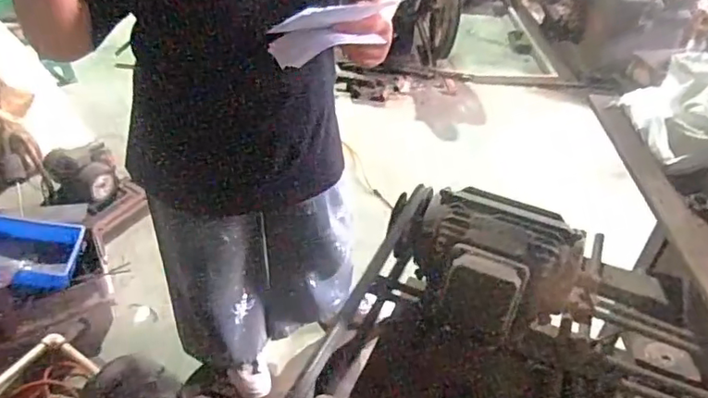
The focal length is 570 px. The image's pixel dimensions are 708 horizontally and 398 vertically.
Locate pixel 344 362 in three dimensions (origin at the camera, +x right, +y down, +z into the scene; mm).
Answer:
(-17, 271, 946)

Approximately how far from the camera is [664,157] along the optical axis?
117.0 centimetres

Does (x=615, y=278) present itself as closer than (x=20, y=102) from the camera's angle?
Yes

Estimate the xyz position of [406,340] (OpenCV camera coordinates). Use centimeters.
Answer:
(8.5, 23.1, 94.0)

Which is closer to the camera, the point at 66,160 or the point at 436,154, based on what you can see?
the point at 66,160

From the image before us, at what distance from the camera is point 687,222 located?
101.5 cm

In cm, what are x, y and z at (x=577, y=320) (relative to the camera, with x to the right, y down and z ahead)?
(37.5, 20.5, 98.5)

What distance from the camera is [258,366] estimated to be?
1.671 metres

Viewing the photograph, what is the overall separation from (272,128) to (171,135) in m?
0.213

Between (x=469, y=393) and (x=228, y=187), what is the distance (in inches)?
26.36

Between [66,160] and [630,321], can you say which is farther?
[66,160]

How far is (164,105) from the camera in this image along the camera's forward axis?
115.4 cm

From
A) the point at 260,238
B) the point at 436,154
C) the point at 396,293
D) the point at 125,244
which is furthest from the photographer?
the point at 436,154

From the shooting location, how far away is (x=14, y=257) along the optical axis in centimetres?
170.3

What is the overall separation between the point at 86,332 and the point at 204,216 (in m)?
0.748

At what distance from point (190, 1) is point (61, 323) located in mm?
1233

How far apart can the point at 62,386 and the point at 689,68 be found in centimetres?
174.5

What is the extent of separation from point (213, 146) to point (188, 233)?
0.226m

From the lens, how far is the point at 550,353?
912 mm

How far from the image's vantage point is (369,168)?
2.957 meters

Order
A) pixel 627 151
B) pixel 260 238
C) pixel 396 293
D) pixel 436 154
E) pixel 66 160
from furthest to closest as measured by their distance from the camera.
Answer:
pixel 436 154, pixel 66 160, pixel 260 238, pixel 627 151, pixel 396 293

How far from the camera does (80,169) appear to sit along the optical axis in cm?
229.8

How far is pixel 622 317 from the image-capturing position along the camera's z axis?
1.000 m
